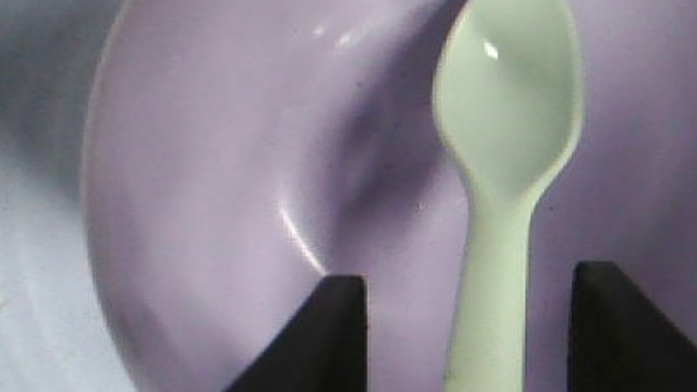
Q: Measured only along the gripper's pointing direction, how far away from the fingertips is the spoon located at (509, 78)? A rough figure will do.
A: Roughly 7 centimeters ahead of the tips.
